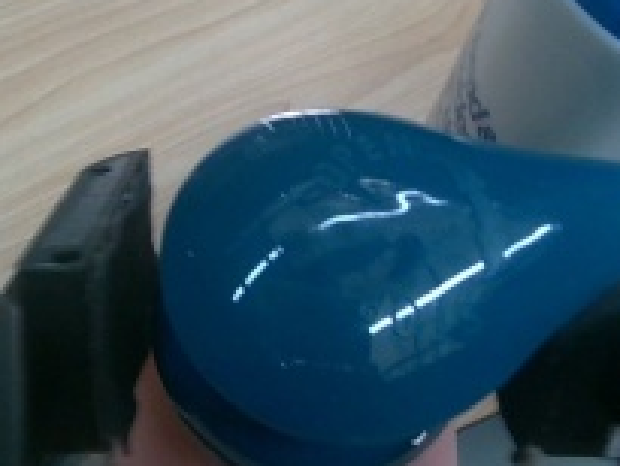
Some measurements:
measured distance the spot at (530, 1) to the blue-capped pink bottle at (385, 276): 4 cm
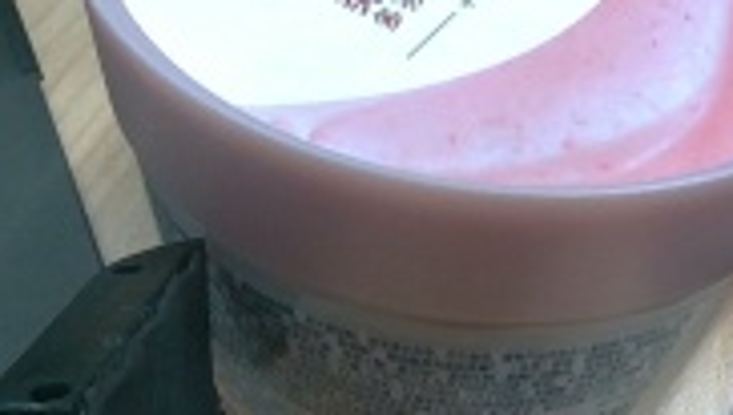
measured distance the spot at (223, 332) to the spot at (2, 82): 11 cm
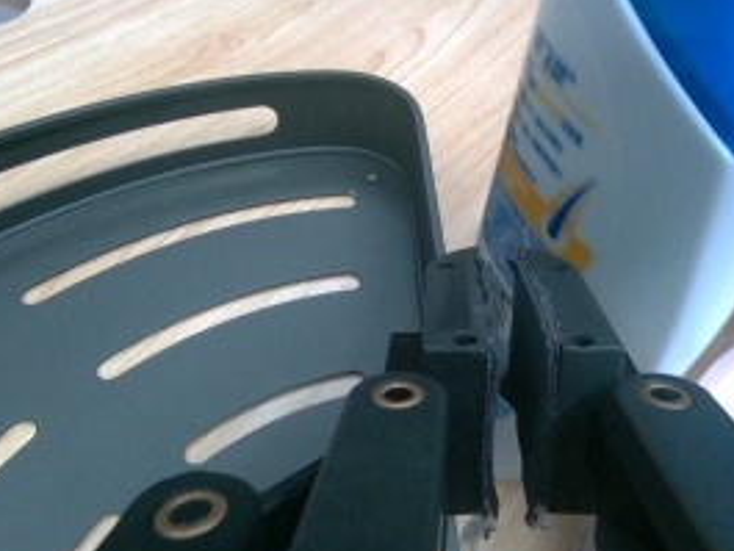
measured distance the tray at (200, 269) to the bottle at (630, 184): 16 cm
